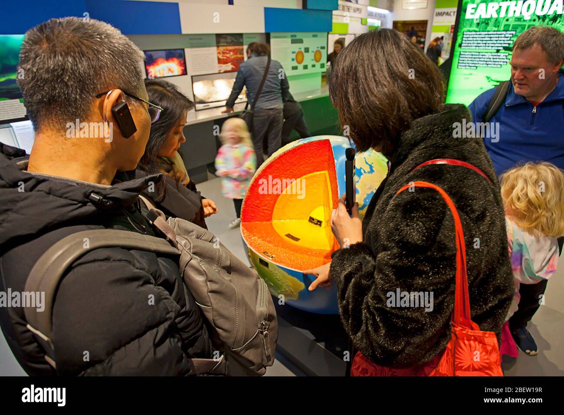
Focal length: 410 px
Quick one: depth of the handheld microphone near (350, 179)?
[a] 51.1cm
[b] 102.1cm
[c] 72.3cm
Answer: b
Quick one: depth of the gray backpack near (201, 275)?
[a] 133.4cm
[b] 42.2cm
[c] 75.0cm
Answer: c
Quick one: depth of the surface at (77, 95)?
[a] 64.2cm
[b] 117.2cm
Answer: a
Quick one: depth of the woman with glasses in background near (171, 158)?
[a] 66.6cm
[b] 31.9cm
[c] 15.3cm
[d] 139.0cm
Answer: d
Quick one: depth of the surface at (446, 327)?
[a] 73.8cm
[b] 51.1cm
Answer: a
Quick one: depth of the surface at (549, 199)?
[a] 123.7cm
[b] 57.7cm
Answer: a
